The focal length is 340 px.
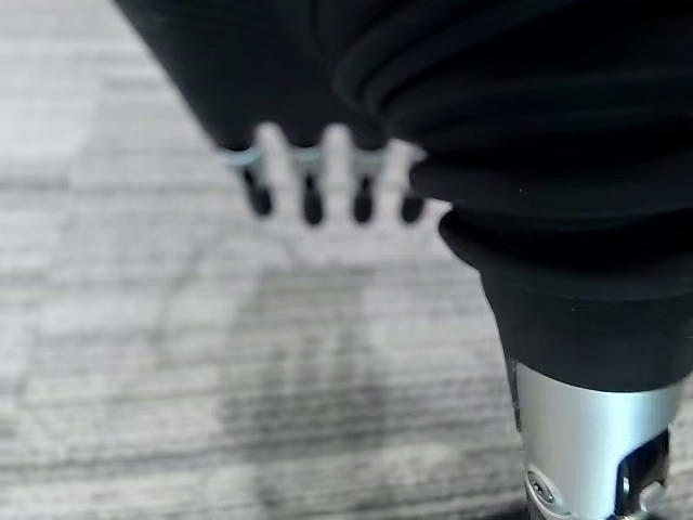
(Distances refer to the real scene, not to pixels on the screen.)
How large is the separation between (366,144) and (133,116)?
0.874 ft

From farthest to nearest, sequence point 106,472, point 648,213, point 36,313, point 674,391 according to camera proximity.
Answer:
point 36,313 → point 106,472 → point 674,391 → point 648,213

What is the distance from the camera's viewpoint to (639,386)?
0.246ft

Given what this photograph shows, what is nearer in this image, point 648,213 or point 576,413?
point 648,213

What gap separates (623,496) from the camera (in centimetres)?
9.0

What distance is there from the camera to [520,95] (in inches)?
2.03

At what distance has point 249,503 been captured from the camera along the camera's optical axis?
7.89 inches

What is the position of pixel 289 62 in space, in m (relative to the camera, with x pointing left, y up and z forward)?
(0.015, 0.052, 0.081)

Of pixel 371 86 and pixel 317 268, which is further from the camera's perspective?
pixel 317 268

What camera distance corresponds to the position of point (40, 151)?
26.5 cm

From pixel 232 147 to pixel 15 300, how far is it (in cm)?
21.8

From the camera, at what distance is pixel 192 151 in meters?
0.286

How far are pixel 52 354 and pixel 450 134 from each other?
269mm

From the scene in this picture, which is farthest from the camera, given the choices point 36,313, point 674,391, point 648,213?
point 36,313

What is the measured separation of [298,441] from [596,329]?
193 mm

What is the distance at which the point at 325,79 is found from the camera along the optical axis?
0.085 m

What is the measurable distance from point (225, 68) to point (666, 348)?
0.117 meters

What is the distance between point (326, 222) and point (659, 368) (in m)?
0.233

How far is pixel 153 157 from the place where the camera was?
0.913ft

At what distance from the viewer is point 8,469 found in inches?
7.49

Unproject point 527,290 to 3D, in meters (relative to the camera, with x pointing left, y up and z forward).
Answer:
(-0.036, -0.002, 0.070)

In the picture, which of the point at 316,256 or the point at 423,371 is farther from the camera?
the point at 316,256

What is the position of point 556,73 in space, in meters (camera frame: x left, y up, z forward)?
(-0.028, 0.029, 0.048)
